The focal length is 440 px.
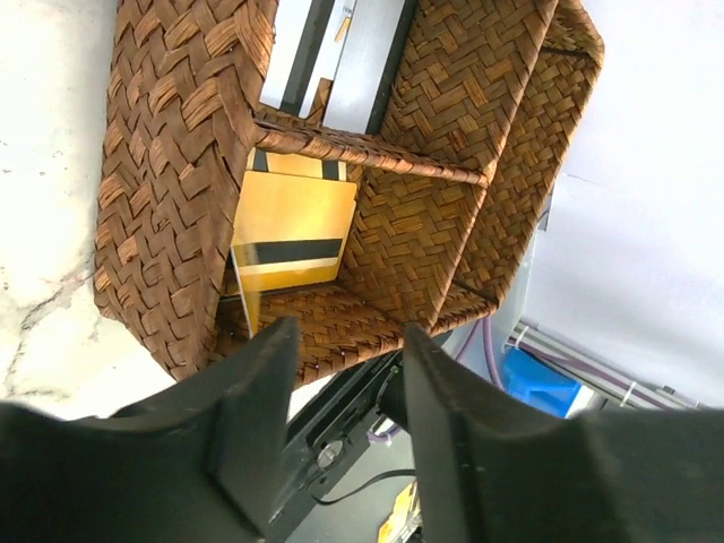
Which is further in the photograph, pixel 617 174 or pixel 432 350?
pixel 617 174

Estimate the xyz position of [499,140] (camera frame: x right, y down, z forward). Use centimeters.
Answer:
(6.7, -6.8, 22.0)

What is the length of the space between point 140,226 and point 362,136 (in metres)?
0.14

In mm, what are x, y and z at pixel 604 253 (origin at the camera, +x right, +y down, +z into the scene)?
(296, -28, 544)

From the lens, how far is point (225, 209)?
0.12 meters

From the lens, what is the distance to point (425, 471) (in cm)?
8.4

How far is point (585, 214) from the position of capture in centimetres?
52.7

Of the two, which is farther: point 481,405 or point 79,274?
point 79,274

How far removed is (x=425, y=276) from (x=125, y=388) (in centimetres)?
16.5

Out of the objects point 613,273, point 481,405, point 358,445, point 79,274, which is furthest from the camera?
point 613,273

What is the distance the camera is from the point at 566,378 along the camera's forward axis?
2.251 ft

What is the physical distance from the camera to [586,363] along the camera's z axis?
66.3cm

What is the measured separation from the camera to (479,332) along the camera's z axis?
1.848ft

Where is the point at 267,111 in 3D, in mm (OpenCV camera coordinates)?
(-44, -75, 200)

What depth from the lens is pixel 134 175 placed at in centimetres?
14.7

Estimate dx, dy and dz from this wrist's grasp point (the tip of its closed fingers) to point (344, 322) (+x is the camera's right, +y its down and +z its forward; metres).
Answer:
(-0.005, 0.006, 0.091)

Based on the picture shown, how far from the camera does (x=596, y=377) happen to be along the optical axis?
651mm

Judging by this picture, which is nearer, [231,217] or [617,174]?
[231,217]

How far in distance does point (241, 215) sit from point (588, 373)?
61.8cm

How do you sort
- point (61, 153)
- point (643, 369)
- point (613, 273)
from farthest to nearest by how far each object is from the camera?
point (643, 369), point (613, 273), point (61, 153)

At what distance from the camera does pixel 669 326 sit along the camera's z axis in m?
0.55

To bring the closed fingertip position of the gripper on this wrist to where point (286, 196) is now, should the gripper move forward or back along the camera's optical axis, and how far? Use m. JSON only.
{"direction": "forward", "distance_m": 0.080}

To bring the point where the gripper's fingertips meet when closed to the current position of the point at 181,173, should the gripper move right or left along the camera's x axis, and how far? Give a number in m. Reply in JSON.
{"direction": "left", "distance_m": 0.045}

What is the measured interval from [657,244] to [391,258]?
38.2 cm

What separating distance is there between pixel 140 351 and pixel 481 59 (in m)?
0.22

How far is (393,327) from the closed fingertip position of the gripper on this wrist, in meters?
0.10

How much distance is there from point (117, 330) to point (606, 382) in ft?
2.16
